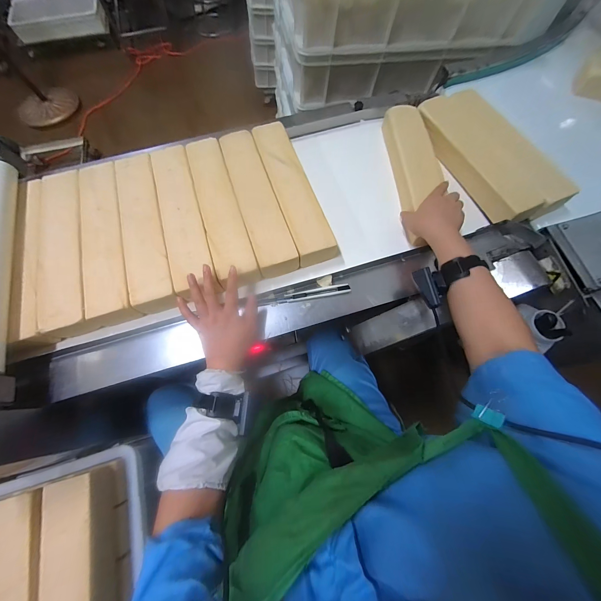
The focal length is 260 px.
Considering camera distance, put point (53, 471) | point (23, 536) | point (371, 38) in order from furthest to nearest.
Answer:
point (371, 38) > point (53, 471) > point (23, 536)

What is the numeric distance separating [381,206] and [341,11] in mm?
463

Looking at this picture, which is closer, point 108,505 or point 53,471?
point 108,505

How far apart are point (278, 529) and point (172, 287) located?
1.238ft

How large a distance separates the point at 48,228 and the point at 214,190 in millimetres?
322

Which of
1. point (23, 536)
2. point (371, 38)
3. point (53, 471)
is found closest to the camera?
point (23, 536)

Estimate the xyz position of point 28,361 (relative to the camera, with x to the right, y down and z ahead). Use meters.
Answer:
(-0.455, 0.101, 0.436)

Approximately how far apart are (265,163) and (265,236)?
0.179m

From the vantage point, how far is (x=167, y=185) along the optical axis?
1.741ft

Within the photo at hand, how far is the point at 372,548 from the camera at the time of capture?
215 mm

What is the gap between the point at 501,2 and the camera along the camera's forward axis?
2.081 ft

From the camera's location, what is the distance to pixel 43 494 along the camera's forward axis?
1.386ft

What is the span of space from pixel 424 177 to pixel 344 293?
0.285 meters

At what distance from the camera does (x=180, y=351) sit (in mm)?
496

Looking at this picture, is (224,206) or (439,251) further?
(224,206)

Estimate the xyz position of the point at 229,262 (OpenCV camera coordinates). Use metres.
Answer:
(-0.131, -0.069, 0.477)

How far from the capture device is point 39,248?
485 millimetres

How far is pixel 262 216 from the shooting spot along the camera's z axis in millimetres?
510

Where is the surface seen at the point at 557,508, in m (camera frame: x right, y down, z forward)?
(0.176, 0.143, 0.179)

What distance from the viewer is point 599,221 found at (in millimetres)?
515

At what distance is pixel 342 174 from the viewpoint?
0.618m

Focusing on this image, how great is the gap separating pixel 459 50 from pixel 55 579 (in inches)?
55.21
